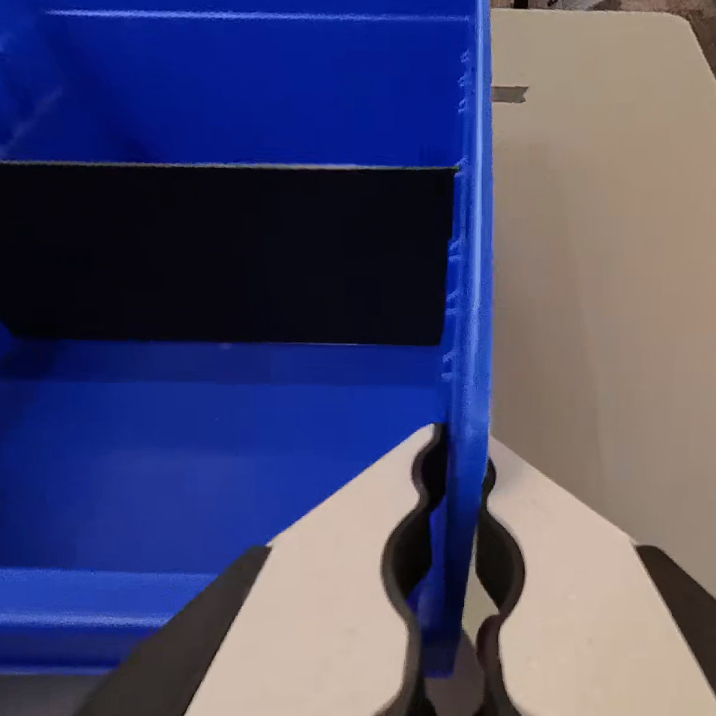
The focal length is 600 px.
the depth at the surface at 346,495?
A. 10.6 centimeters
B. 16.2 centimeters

A

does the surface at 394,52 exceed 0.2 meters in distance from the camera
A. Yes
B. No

A

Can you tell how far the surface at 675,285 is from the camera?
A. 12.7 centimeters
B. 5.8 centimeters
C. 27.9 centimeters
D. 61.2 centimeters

C

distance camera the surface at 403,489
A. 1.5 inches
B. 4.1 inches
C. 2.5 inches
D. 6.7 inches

B

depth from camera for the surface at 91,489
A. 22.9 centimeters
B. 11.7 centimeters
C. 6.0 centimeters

A

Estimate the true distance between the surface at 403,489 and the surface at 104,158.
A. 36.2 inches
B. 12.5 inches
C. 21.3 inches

B

